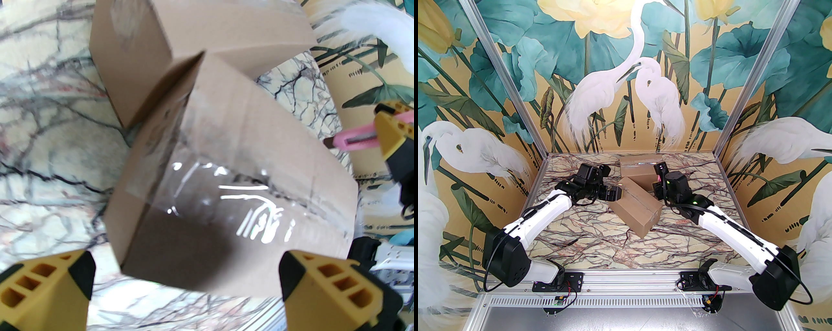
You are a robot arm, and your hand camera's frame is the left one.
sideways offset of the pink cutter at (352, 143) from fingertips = 18.3 centimetres right
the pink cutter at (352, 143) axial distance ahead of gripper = 9.5 centimetres
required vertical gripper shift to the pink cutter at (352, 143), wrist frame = 1.8 centimetres up
